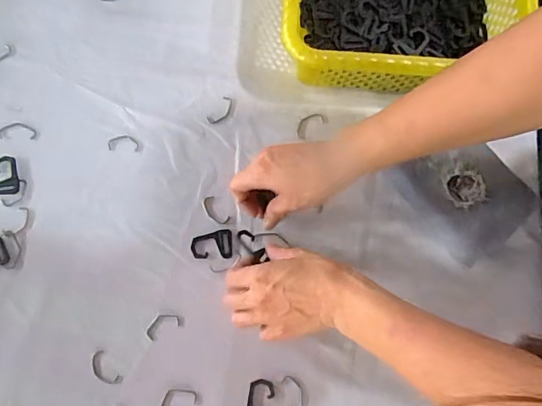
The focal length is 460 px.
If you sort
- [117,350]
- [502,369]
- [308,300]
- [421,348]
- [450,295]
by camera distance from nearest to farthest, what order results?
[502,369], [421,348], [308,300], [117,350], [450,295]

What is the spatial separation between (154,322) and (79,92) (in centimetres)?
26.7

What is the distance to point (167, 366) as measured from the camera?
43.5 cm

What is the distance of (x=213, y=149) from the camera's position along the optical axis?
0.505m

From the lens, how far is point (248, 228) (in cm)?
48.0

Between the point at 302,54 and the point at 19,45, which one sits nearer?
the point at 302,54

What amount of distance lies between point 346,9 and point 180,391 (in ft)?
1.479

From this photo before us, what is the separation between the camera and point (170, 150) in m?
0.500

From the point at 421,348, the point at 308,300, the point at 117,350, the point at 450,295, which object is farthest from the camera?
the point at 450,295

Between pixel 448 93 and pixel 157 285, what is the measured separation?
31.2 cm

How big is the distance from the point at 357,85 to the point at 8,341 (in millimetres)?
446

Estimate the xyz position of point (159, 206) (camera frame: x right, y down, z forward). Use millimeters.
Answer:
(-118, 4, 484)

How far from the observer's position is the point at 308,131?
1.709ft

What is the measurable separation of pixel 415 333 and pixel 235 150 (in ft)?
0.889

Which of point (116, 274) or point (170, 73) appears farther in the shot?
point (170, 73)

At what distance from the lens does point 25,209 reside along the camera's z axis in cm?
46.5

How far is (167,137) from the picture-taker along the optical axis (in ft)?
1.650

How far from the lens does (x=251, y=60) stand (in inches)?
21.24

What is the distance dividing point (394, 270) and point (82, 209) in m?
0.328

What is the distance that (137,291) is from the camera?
456 mm

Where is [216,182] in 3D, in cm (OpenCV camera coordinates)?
(-5.8, -2.2, 49.1)

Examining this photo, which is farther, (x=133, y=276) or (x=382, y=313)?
(x=133, y=276)

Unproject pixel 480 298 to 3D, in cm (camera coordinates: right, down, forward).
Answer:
(21.2, 9.8, 48.6)
